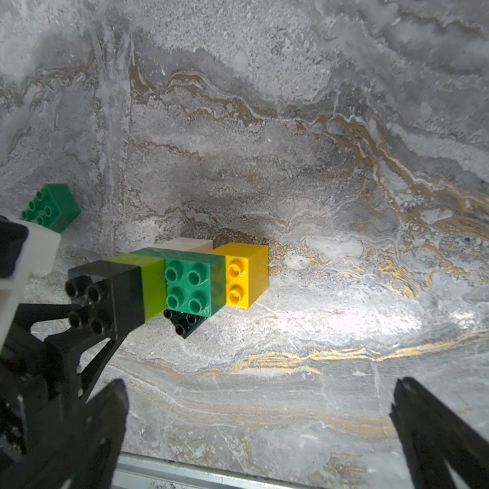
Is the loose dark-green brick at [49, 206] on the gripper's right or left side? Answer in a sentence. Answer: To bring the tool in line with the loose dark-green brick at [49, 206], nudge it left.
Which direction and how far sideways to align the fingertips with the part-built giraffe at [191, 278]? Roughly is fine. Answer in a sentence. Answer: The lateral shift required before the jaws line up with the part-built giraffe at [191, 278] is 0.05 m to the left.
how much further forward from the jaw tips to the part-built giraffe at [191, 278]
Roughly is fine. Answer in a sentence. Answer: Measured along the approach axis, the fingertips are short of the part-built giraffe at [191, 278] by 0.07 m.
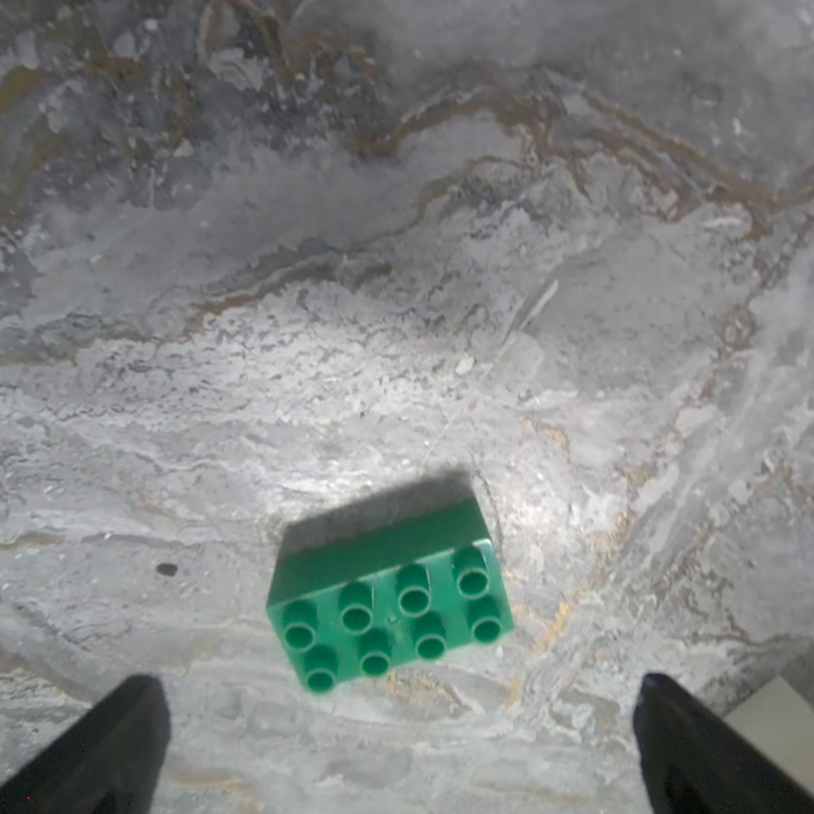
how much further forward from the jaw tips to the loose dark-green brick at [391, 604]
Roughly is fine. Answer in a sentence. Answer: Measured along the approach axis, the fingertips are short of the loose dark-green brick at [391, 604] by 0.04 m.
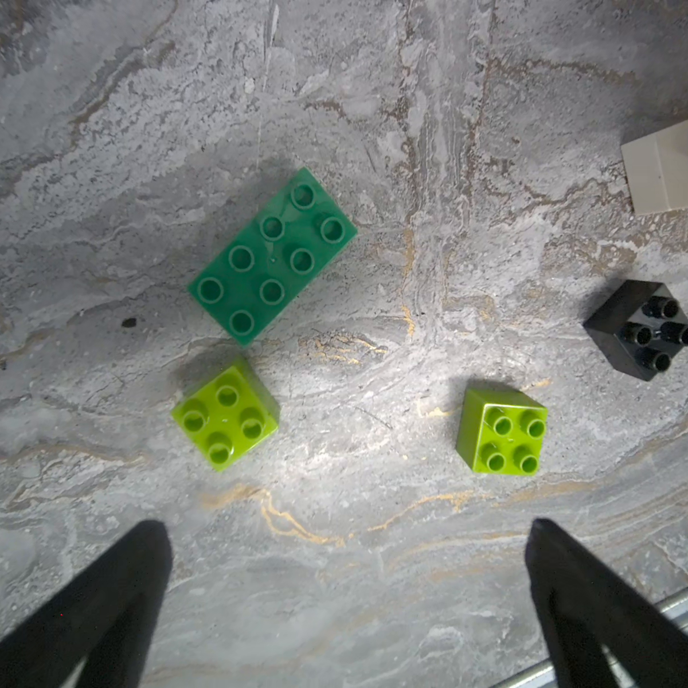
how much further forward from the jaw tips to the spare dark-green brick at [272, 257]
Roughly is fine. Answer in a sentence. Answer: Measured along the approach axis, the fingertips are short of the spare dark-green brick at [272, 257] by 0.08 m.
